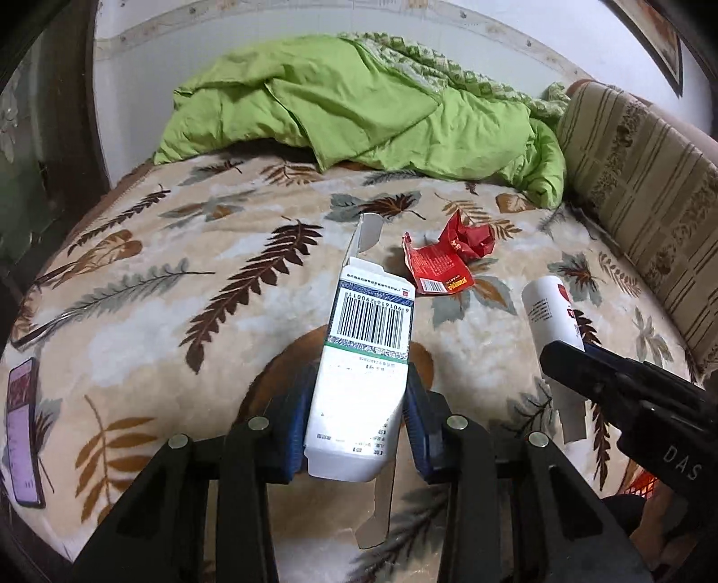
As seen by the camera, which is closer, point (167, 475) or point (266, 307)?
point (167, 475)

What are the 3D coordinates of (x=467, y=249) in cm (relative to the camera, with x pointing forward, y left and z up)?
(30.1, -12.8, 5.9)

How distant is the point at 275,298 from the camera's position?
0.25 meters

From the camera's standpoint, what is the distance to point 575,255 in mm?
397

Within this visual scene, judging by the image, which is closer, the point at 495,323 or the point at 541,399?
the point at 541,399

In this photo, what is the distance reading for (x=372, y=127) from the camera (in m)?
0.48

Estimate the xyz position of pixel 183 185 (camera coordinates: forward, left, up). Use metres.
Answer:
(0.426, 0.339, 0.222)

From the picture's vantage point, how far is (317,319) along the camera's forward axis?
239 millimetres

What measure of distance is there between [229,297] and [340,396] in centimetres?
19.3

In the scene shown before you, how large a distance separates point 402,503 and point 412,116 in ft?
2.15

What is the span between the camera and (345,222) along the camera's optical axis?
1.190 feet

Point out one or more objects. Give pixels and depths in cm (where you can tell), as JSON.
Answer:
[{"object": "striped headboard cushion", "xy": [646, 188]}, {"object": "phone", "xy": [22, 426]}, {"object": "crumpled red wrapper", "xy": [469, 238], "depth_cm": 31.1}, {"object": "leaf-patterned blanket", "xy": [179, 314], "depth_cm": 21.9}, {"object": "flat red wrapper", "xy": [437, 273], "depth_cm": 30.4}, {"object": "rumpled green duvet", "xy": [368, 121], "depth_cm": 46.6}]

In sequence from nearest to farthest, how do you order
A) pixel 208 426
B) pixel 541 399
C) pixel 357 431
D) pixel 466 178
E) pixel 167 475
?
pixel 167 475, pixel 357 431, pixel 208 426, pixel 541 399, pixel 466 178

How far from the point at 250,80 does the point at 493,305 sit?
0.60 meters

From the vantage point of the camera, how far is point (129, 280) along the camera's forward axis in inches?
9.44

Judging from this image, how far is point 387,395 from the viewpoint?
0.316 ft

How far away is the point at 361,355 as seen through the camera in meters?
0.10

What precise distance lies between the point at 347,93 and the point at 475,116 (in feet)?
1.09
